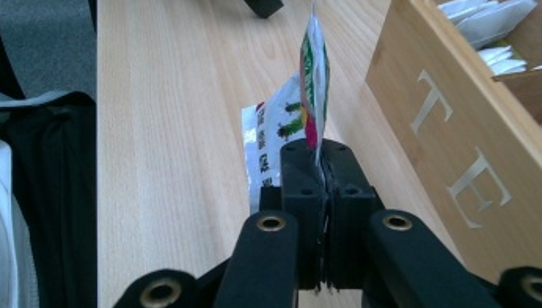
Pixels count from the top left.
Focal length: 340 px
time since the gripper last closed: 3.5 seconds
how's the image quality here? a bit soft and grainy
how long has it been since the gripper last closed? 3.5 seconds
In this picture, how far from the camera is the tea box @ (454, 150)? The tea box @ (454, 150) has a depth from the camera of 16.7 cm.
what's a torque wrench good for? it lets you tighten a bolt to a set amount of torque.
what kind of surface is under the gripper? a light wood-look tabletop
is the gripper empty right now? no, it's pinching a printed packet.
